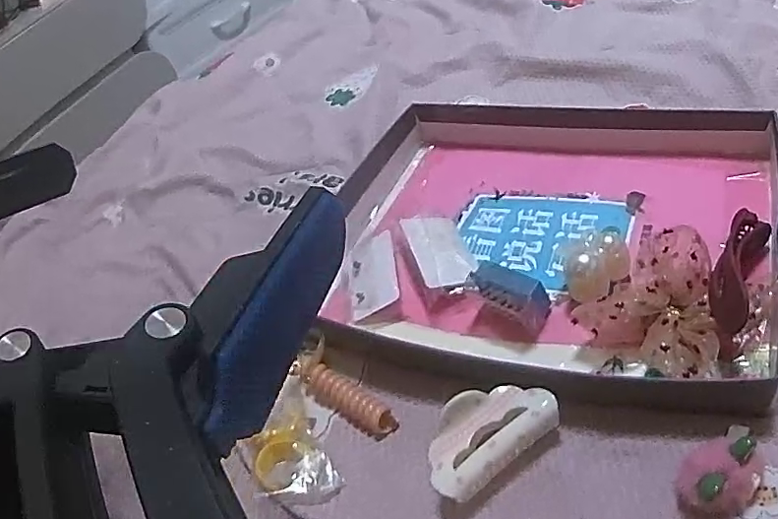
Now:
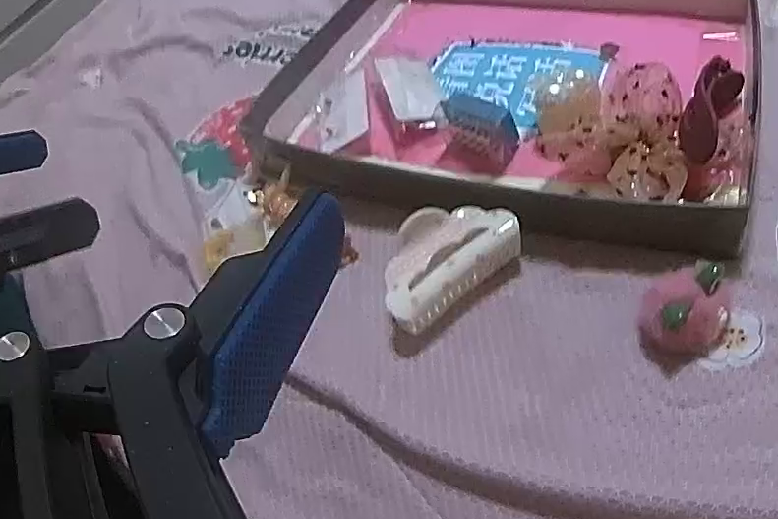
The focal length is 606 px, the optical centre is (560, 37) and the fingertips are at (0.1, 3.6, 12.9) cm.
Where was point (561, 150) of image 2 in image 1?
[593, 323]
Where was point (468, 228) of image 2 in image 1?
[507, 408]
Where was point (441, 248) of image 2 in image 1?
[482, 427]
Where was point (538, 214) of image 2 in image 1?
[575, 388]
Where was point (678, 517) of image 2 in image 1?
out of view
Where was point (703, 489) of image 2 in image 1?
out of view
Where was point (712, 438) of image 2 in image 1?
out of view
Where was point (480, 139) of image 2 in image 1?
[512, 312]
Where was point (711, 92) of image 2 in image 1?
[739, 253]
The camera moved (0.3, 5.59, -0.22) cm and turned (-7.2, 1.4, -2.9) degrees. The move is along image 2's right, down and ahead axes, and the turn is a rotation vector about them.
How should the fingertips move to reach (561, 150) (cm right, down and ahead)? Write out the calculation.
Match in image 1: (593, 323)
Lens distortion: too large to triangulate
Estimated depth ≈ 32.5 cm
Right of the camera = (x - centre x) × depth / focal length = (561 - 560) × 32.5 / 606 = 0.1 cm
Down from the camera = (y - centre y) × depth / focal length = (150 - 37) × 32.5 / 606 = 6.1 cm
Offset = (right, down, depth) - fingertips = (0.1, 6.1, 32.5) - (0.1, 3.6, 12.9) = (0.0, 2.5, 19.6) cm
If I closed now, would that point be between the fingertips? no
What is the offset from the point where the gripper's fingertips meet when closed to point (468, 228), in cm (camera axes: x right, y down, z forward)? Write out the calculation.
Match in image 1: (507, 408)
Lens distortion: too large to triangulate
Estimated depth ≈ 28.1 cm
Right of the camera ≈ -4.5 cm
Down from the camera ≈ 9.3 cm
Offset = (right, down, depth) - fingertips = (-4.5, 9.3, 28.1) - (0.1, 3.6, 12.9) = (-4.6, 5.7, 15.2) cm
If I closed now, would that point be between the fingertips? no
